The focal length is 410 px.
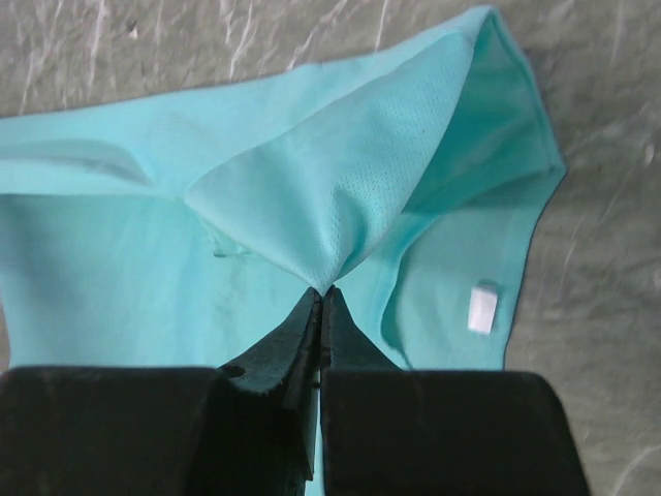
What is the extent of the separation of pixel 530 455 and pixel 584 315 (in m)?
0.230

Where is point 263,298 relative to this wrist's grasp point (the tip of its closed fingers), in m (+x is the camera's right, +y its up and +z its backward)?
(-0.053, -0.022, -0.169)

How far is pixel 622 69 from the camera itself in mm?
195

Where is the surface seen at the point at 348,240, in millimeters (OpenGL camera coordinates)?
(4, 2, -151)

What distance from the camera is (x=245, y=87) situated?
0.288m

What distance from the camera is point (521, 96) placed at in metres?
0.214

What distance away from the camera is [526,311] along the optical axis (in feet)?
0.775

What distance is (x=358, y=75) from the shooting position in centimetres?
24.9

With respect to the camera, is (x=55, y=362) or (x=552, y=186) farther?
(x=55, y=362)

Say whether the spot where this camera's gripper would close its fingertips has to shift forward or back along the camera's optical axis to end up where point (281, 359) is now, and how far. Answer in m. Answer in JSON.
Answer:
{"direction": "back", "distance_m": 0.068}

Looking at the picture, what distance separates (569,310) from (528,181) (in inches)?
2.99

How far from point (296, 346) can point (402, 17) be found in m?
0.218

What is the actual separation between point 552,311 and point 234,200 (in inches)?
7.25

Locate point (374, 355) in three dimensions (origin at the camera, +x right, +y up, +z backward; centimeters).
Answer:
(0.7, -2.3, -8.4)

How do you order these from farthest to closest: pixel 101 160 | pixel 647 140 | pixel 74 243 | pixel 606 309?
pixel 74 243 > pixel 101 160 > pixel 606 309 > pixel 647 140

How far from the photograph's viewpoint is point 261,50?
27.8 centimetres

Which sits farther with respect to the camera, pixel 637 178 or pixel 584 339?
pixel 584 339

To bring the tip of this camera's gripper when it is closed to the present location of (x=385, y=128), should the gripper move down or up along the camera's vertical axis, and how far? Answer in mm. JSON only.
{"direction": "up", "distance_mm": 69}

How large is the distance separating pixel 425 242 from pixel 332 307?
0.149m

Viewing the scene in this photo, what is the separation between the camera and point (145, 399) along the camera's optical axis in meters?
0.032

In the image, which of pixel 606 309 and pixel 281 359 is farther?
pixel 606 309

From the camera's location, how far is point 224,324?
342 mm

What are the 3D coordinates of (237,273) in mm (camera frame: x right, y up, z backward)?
(-82, -22, -325)

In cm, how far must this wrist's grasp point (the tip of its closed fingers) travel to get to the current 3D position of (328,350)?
6.3

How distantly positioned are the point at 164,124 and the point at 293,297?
17.4 centimetres

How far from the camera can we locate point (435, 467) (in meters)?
0.029

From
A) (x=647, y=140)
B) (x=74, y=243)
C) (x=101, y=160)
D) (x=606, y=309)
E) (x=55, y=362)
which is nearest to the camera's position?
(x=647, y=140)
